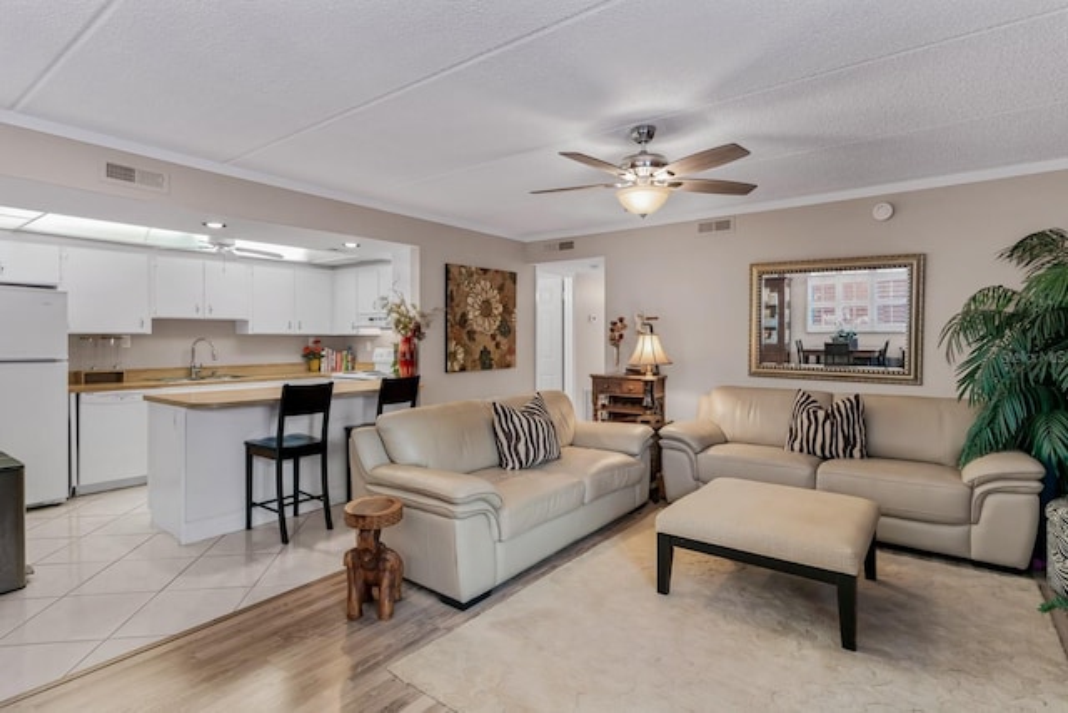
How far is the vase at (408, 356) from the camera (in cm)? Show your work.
Opposite edges: (408, 335), (406, 377)
Actual size: about 37.2 cm
Size in the image = sqrt((408 - 406)^2 + (377 - 335)^2) = 42 px
Focal length: about 570 px
Depth = focal length * actual size / size in the image = 570 * 37.2 / 42 = 504.9 cm
